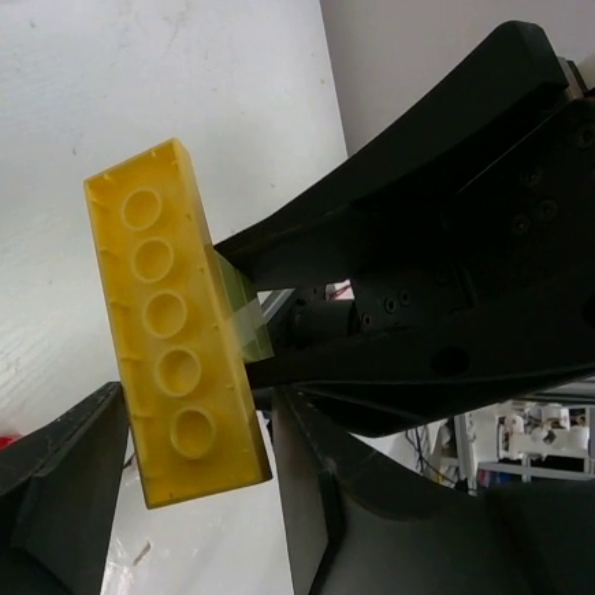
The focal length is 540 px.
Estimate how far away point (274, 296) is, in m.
0.500
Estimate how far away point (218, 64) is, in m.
0.414
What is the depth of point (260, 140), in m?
0.470
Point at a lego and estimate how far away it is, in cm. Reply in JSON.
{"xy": [196, 437], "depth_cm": 13.6}
